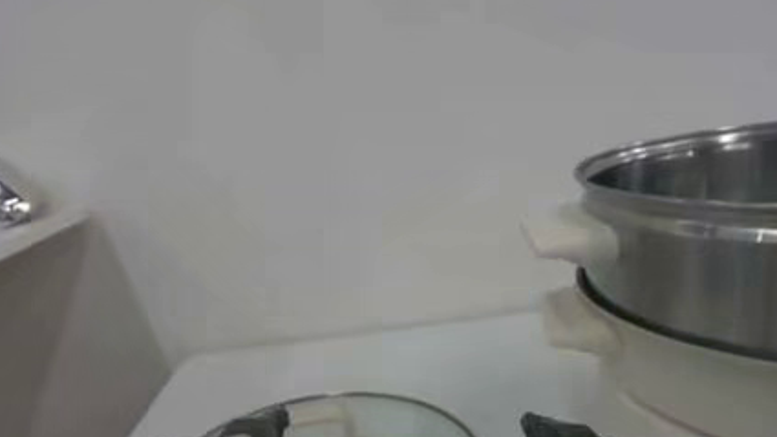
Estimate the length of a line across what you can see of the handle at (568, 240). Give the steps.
Real size ≈ 4.1 cm
Opposite edges: (535, 255), (604, 225)
Size in the image = √((604 - 535)² + (255 - 225)²) = 75 px
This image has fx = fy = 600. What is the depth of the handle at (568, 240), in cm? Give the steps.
Depth = focal length · real size / size in the image = 600 · 4.1 / 75 = 32.8 cm
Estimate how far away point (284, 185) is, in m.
0.705
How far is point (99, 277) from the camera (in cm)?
74.5
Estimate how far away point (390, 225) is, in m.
0.717
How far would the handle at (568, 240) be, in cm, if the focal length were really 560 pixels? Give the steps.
Depth = focal length · real size / size in the image = 560 · 4.1 / 75 = 30.6 cm
